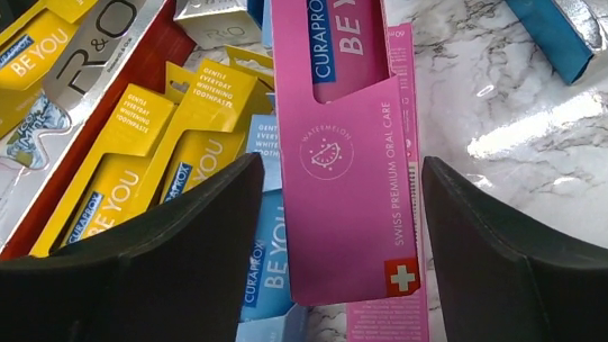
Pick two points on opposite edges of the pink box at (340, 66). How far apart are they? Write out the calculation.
Physical size ≈ 3.6 cm
Opposite edges: (275, 73), (388, 62)
Size in the image = √((388 - 275)² + (73 - 62)²) = 114 px
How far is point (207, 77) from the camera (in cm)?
24.5
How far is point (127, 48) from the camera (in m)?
0.255
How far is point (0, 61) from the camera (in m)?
0.288
